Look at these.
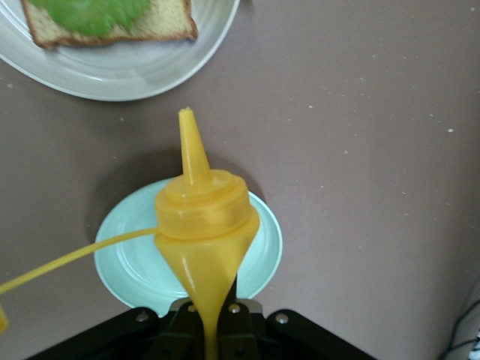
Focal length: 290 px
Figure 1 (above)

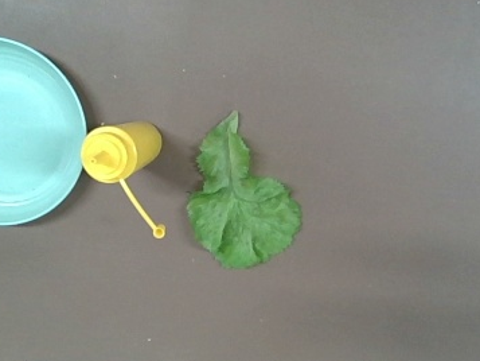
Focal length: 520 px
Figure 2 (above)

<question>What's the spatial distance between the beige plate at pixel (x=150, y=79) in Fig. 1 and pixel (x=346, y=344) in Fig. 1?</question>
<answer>22.1 centimeters</answer>
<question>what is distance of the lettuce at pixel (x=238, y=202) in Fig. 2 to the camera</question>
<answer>56.7 centimeters</answer>
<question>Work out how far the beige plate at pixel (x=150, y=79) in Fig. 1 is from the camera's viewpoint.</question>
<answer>23.2 centimeters</answer>
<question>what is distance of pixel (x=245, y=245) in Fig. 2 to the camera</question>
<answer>57.5 centimeters</answer>
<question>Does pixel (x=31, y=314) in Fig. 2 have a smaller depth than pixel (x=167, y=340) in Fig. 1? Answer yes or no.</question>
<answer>No</answer>
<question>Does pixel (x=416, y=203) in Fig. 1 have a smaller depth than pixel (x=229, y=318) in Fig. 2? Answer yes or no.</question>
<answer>Yes</answer>
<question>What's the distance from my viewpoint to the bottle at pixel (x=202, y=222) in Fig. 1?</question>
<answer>11.1 centimeters</answer>
